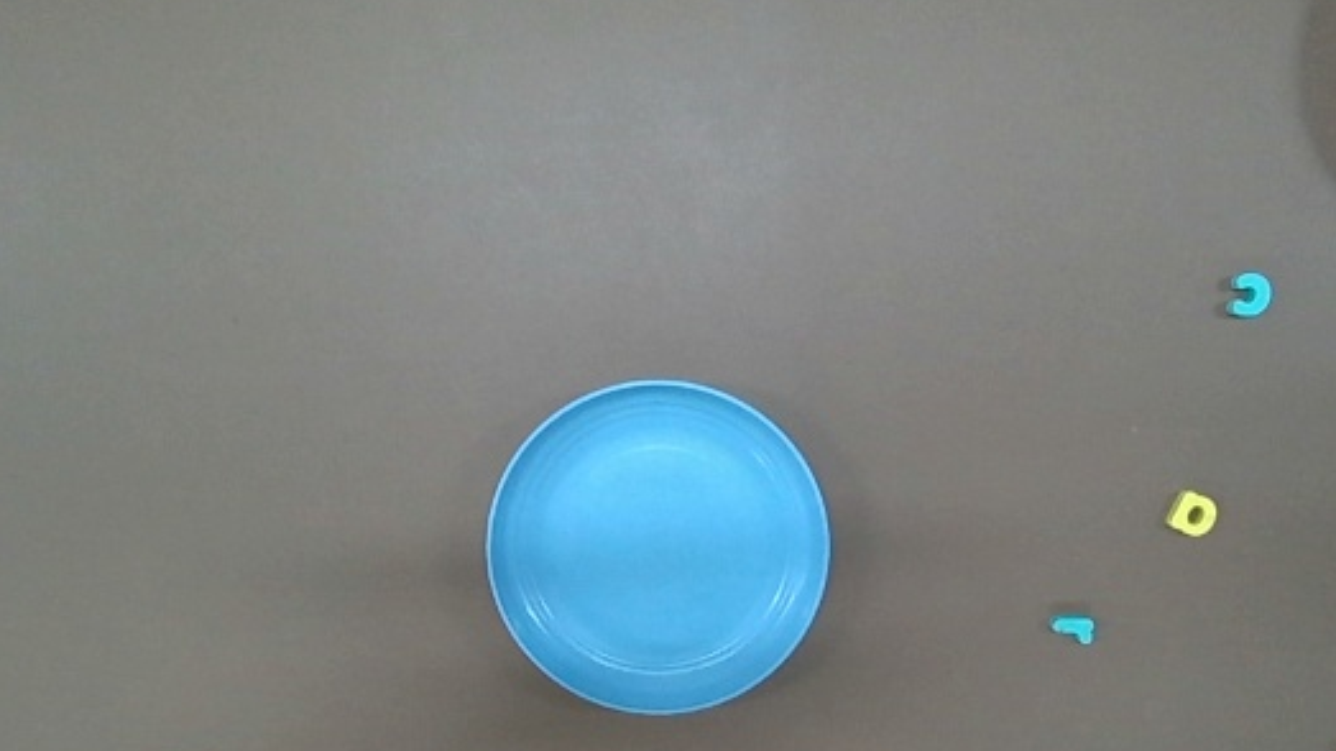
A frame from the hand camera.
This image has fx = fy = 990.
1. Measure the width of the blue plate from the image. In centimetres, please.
19.7 centimetres
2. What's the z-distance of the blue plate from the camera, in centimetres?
59.0 centimetres
